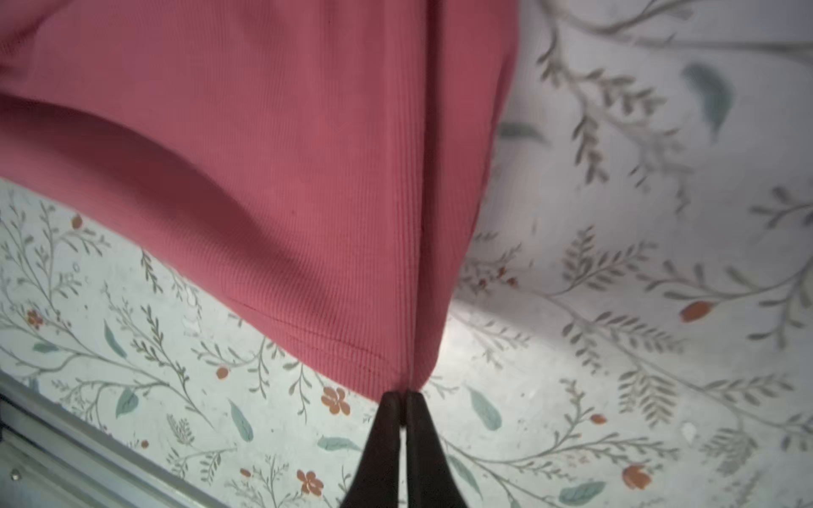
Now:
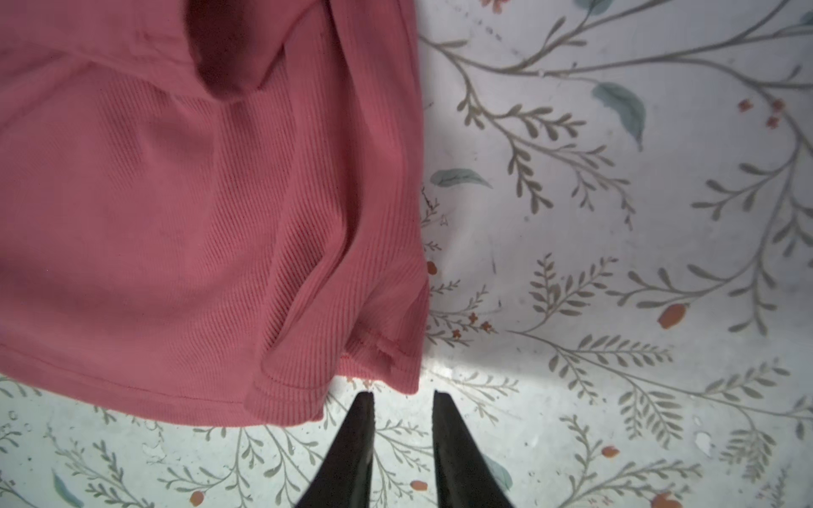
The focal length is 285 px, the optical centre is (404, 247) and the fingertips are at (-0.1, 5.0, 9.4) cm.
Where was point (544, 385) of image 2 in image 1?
[553, 347]
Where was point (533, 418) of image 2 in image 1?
[535, 373]
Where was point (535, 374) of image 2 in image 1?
[548, 335]
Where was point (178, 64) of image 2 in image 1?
out of view
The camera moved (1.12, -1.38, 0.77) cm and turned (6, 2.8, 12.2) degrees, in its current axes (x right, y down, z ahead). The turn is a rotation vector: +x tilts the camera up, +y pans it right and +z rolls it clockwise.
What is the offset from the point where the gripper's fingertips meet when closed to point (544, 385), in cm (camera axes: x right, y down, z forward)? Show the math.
In image 1: (553, 347)
Lens distortion: small
Without the rotation = (553, 347) rotated by (-6, -2.8, -12.2) degrees = (562, 345)
Disparity in y = 345 − 385 = -40 px
Pixels from centre = 345 − 247 = 98 px
Depth = (focal length × move down − pixels from centre × move ahead) / disparity = (285 × (-1.38) − 98 × 0.77) / (-40) = (-393.3 − 75.46) / (-40) = -468.76 / (-40) = 11.7 cm
Right of the camera ≈ 5.8 cm
Down from the camera ≈ 5.3 cm
From the fingertips = (right, down, depth) − fingertips = (5.8, 5.3, 11.7) − (-0.1, 5.0, 9.4) = (5.9, 0.3, 2.3) cm
Between the fingers? no
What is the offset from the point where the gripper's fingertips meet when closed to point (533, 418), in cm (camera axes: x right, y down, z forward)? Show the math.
In image 1: (535, 373)
Lens distortion: small
Without the rotation = (535, 373) rotated by (-6, -2.8, -12.2) degrees = (552, 376)
Disparity in y = 376 − 418 = -42 px
Pixels from centre = 376 − 247 = 129 px
Depth = (focal length × move down − pixels from centre × move ahead) / disparity = (285 × (-1.38) − 129 × 0.77) / (-42) = (-393.3 − 99.33) / (-42) = -492.63 / (-42) = 11.7 cm
Right of the camera ≈ 5.3 cm
Down from the camera ≈ 6.6 cm
From the fingertips = (right, down, depth) − fingertips = (5.3, 6.6, 11.7) − (-0.1, 5.0, 9.4) = (5.4, 1.6, 2.3) cm
Between the fingers? no
